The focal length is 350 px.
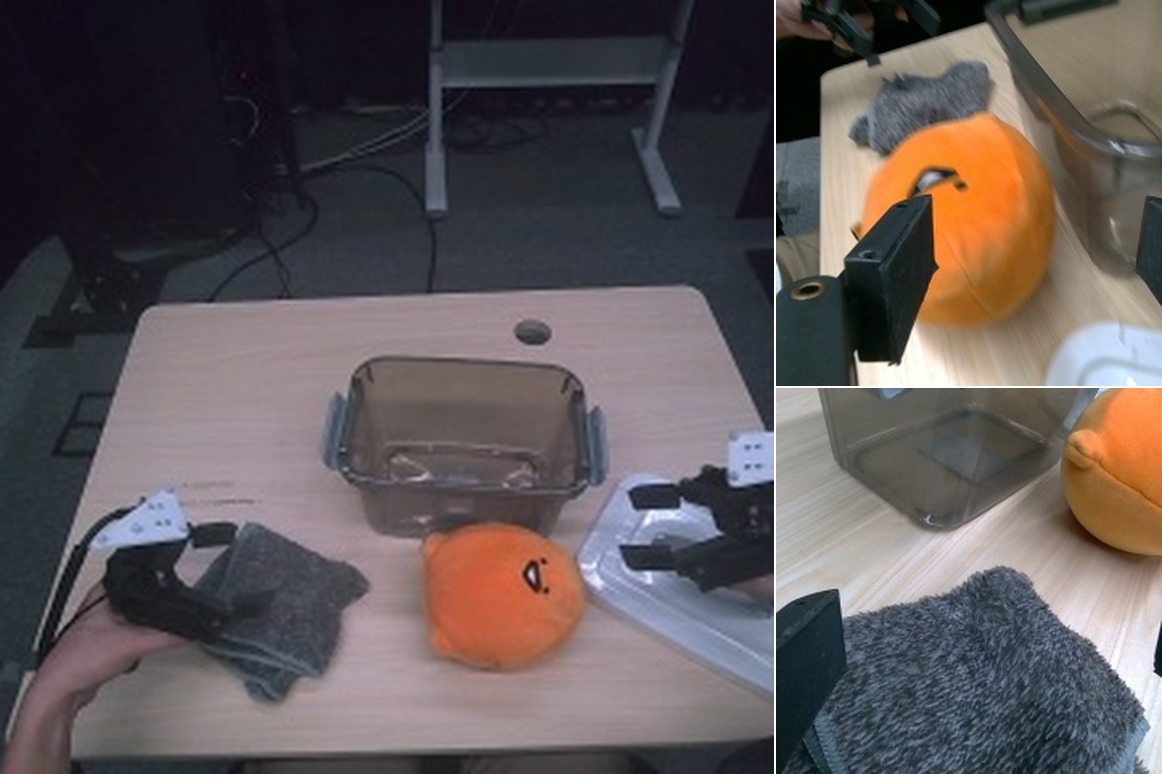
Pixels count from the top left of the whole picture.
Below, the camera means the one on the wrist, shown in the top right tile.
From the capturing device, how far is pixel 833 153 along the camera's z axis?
41.8 centimetres

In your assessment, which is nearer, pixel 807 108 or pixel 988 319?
pixel 988 319

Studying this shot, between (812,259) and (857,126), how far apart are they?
16.3 centimetres

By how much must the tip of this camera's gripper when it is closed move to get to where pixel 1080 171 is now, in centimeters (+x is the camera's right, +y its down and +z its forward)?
(3.7, -1.8, 6.3)

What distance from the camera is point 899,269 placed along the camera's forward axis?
7.5 centimetres

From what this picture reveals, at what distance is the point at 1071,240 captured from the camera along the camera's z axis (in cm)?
26.1

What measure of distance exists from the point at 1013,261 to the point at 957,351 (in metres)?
0.090

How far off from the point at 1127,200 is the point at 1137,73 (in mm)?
243

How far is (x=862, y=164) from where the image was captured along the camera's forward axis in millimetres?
389

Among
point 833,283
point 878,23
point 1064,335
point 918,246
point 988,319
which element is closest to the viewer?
point 833,283

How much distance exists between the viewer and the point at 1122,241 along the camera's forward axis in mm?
195

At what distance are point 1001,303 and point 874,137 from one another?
0.258 meters

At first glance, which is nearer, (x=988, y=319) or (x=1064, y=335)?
(x=988, y=319)

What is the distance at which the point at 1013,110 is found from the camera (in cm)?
40.3

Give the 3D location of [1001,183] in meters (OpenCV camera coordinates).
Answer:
(0.017, -0.004, 0.177)

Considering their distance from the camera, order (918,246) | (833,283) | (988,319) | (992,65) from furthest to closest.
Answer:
(992,65) > (988,319) > (918,246) > (833,283)

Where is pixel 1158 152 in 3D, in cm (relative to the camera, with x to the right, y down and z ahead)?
(7.3, -1.6, 12.8)

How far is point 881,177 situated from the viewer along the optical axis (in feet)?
0.707

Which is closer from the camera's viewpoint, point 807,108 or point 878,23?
point 878,23

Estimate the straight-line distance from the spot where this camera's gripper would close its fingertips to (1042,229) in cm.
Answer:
7.7

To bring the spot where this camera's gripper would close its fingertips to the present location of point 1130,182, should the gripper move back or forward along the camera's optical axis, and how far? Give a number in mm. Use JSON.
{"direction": "forward", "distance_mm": 37}

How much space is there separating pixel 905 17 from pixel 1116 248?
35.7cm

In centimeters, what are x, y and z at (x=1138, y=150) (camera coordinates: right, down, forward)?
(6.6, -1.7, 13.0)

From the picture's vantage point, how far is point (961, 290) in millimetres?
163

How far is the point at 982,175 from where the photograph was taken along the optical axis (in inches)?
7.02

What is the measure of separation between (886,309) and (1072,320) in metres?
0.180

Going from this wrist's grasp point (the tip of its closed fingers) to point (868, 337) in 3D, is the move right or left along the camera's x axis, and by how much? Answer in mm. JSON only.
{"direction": "left", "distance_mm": 39}
